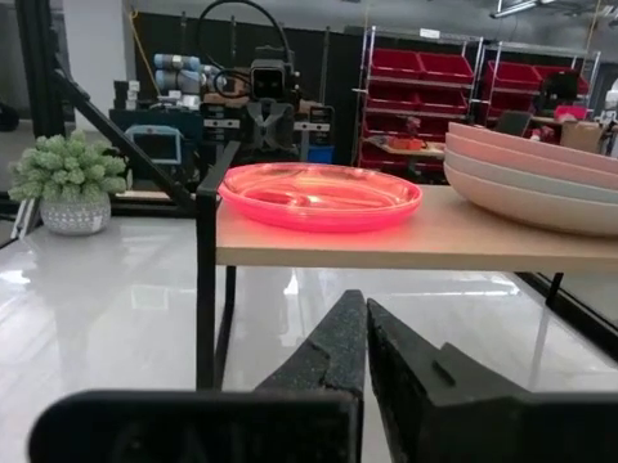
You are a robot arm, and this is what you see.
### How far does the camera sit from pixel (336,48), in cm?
About 413cm.

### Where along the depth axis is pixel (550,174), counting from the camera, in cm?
Somewhere near 26cm.

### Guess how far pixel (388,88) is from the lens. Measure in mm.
About 4111mm from the camera.

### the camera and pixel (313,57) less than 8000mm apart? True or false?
true

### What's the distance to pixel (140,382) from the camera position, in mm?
About 333mm from the camera.

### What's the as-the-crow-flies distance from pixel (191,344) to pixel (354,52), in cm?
Straight line: 423cm.

